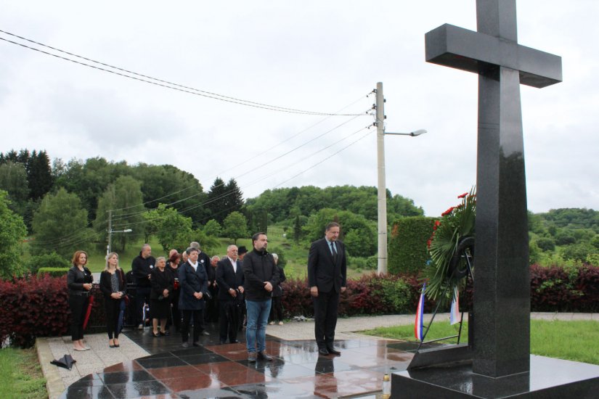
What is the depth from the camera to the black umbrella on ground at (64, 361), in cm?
768.4
